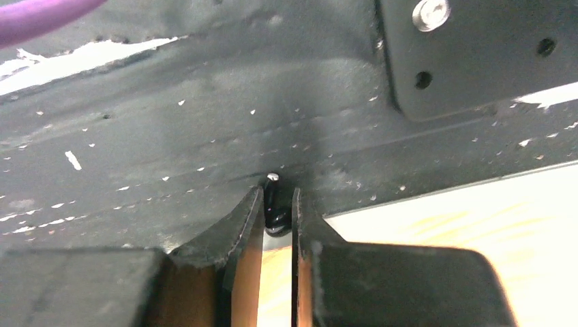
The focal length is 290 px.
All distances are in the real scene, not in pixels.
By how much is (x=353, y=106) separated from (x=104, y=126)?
10.2 centimetres

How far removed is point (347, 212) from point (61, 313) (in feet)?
0.422

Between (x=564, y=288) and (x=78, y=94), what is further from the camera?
(x=564, y=288)

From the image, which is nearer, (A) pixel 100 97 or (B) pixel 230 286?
(B) pixel 230 286

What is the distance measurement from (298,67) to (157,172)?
0.248 ft

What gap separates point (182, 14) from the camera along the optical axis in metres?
0.101

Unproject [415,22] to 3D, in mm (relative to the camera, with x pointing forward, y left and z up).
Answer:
(95, -43, 46)

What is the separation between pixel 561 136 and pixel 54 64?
0.715 ft

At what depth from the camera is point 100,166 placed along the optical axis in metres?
0.128

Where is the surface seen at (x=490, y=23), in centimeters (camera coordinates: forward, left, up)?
(9.5, -6.7, 4.5)

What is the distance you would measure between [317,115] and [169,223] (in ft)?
0.284

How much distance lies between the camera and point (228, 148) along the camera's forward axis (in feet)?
0.402

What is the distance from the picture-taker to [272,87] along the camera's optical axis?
0.367 feet

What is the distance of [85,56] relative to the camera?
0.358ft

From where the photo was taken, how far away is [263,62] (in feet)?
0.355

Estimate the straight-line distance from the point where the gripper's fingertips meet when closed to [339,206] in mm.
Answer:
33

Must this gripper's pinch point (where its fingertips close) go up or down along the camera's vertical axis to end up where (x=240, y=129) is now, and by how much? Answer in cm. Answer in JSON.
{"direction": "up", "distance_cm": 3.1}

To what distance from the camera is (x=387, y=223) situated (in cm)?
13.3

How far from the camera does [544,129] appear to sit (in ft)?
0.435

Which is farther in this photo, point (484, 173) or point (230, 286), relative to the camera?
point (484, 173)

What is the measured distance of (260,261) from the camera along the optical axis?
0.391 ft

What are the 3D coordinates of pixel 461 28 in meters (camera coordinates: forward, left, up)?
(0.096, -0.058, 0.044)

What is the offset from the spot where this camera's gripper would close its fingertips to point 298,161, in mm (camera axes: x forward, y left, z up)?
(-26, -11, 18)

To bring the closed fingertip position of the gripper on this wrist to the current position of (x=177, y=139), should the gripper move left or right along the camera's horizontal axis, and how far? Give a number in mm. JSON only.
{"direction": "left", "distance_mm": 39}

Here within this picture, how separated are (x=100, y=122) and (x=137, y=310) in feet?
0.368

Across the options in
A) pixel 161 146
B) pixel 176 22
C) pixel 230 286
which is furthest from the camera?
pixel 161 146

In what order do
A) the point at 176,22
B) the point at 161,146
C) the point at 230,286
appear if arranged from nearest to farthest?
1. the point at 230,286
2. the point at 176,22
3. the point at 161,146
